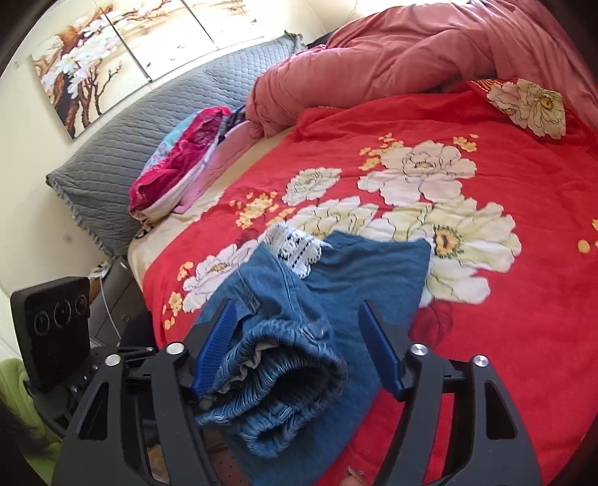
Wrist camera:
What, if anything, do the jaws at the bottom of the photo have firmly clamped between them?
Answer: Nothing firmly clamped
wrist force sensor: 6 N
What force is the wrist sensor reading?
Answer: 6 N
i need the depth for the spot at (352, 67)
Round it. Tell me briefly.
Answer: 0.44 metres, roughly.
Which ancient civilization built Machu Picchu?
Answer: The Inca
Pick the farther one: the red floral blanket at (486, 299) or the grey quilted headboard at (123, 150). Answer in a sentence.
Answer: The grey quilted headboard sits farther back.
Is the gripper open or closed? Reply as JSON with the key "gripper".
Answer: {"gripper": "open"}
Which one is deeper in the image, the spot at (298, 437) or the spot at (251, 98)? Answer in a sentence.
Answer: The spot at (251, 98) is deeper.
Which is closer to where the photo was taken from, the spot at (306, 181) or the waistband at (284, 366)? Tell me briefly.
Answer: Looks like the waistband at (284, 366).
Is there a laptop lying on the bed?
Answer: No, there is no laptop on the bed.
